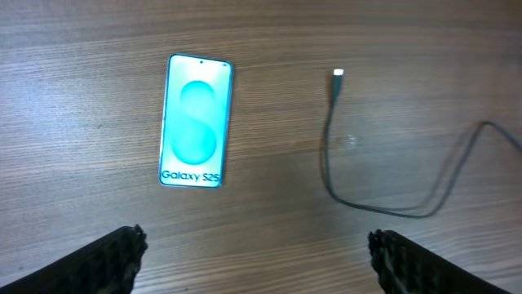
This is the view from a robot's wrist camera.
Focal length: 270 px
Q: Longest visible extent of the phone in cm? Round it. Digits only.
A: 14
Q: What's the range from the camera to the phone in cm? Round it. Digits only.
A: 29
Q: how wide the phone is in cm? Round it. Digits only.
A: 7
